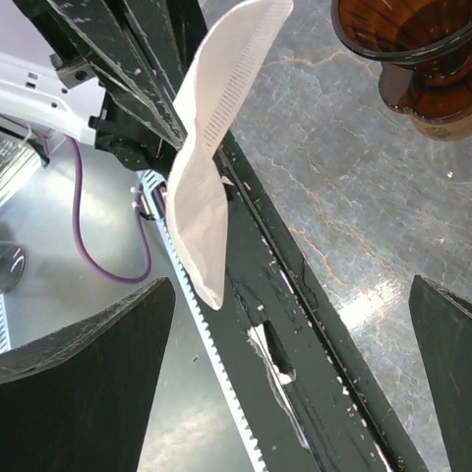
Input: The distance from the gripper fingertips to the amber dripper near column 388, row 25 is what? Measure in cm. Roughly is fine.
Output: 22
